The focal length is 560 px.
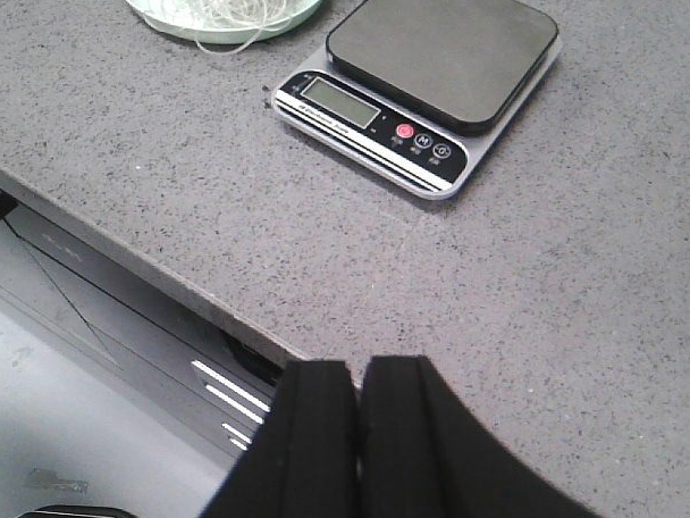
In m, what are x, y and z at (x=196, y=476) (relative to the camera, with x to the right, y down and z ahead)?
(-0.271, 0.397, 1.038)

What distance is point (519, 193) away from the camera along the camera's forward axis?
383mm

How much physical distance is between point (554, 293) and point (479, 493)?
0.917 ft

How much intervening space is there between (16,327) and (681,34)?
1.225 meters

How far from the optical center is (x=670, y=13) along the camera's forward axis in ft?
1.654

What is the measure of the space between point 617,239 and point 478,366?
13.8 cm

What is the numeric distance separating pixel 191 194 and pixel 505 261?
0.207 m

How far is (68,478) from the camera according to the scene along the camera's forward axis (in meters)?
1.022

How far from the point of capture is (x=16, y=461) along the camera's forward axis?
3.381ft

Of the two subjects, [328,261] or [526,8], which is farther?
[526,8]

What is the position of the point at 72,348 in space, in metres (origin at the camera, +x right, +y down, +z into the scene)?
(-0.552, 0.180, 1.143)

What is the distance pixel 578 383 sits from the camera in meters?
0.317

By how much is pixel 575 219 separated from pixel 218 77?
0.277m

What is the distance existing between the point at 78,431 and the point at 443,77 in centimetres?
99.2

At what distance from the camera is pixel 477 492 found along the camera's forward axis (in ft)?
0.290

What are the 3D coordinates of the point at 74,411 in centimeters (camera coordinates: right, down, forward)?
(-51.7, 29.1, 108.3)

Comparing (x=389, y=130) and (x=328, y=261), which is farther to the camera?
(x=389, y=130)

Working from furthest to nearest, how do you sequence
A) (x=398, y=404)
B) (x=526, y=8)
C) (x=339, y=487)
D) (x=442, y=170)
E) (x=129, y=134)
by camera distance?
(x=526, y=8) > (x=129, y=134) > (x=442, y=170) > (x=398, y=404) > (x=339, y=487)

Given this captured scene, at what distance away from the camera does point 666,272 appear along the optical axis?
1.178 ft

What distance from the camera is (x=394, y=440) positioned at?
0.106m

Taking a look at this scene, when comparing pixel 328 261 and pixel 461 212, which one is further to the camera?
pixel 461 212

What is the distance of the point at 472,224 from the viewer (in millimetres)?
368

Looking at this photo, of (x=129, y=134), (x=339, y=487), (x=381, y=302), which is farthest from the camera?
(x=129, y=134)
